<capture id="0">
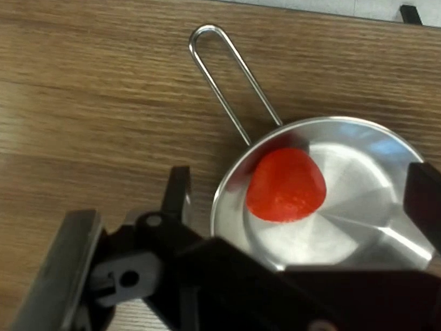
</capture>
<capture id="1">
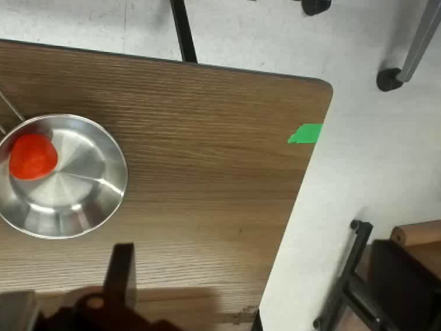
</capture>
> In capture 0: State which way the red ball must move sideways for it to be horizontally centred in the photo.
left
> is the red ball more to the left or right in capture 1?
left
